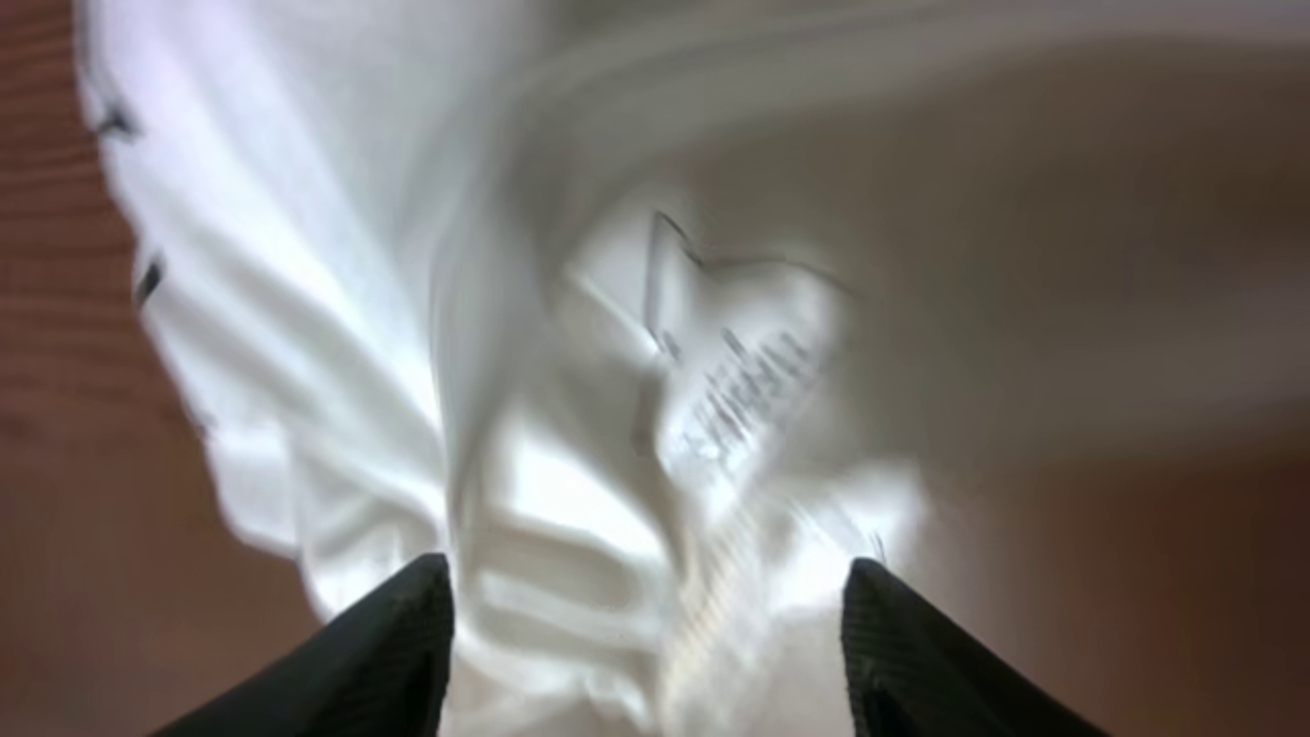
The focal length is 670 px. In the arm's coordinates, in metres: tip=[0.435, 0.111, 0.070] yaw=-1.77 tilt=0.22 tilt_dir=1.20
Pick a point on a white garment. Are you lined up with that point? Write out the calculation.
White garment: pixel (424, 177)
Going straight down, the gripper lands at: (718, 390)
Error right in the image ≈ -0.074 m
Error up in the image ≈ 0.048 m
Image right, in the arm's axes = (cos(yaw), sin(yaw)) = (cos(-1.77), sin(-1.77)) = (-0.198, -0.980)
Image up, in the arm's axes = (-sin(yaw), cos(yaw)) = (0.980, -0.198)
Move = error right × image right + error up × image up = -0.074 × (-0.198, -0.980) + 0.048 × (0.980, -0.198) = (0.062, 0.063) m
New position = tip + move = (0.435, 0.111) + (0.062, 0.063) = (0.497, 0.174) m
Length of the move = √(0.062² + 0.063²) = 0.088 m
Lined up (within 0.02 m)? 0.088 ≥ 0.02, so no
